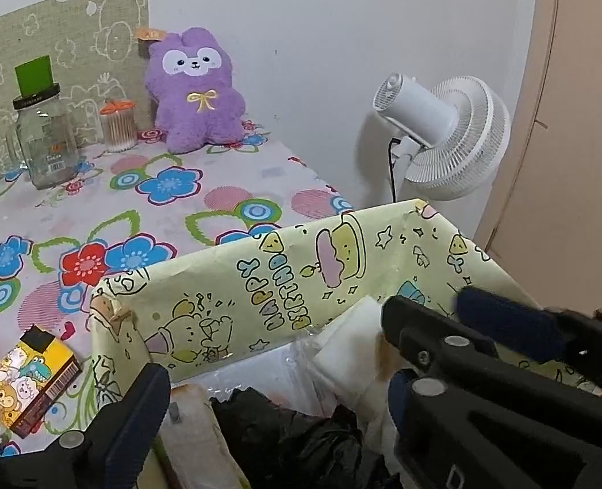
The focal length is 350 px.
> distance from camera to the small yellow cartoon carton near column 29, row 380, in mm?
167
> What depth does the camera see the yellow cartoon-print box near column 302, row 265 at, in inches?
7.5
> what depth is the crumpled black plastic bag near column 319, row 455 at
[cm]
12.7
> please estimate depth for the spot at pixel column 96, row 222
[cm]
34.7
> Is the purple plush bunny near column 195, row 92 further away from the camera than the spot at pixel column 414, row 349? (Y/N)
Y
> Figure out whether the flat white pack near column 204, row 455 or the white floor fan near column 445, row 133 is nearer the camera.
flat white pack
